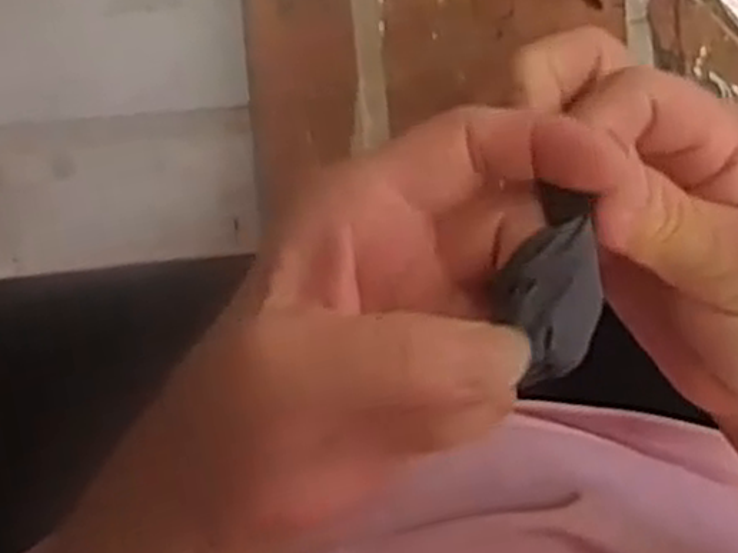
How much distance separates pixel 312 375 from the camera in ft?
0.743

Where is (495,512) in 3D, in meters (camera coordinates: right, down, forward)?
(0.042, 0.077, 0.362)

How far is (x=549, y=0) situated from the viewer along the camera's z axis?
1.233 ft

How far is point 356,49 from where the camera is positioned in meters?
0.376

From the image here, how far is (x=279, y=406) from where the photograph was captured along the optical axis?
23.2cm

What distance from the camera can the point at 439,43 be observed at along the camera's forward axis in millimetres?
375

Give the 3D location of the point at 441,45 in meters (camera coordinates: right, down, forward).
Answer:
(0.026, -0.082, 0.375)

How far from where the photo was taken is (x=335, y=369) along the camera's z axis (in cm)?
22.6

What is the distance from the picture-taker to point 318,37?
0.377m

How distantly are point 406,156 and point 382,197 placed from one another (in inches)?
0.44

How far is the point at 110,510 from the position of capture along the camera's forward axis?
28.4 centimetres

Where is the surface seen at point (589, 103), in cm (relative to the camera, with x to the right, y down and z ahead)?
(5.4, -4.2, 25.7)

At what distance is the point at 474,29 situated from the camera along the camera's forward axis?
0.375 metres
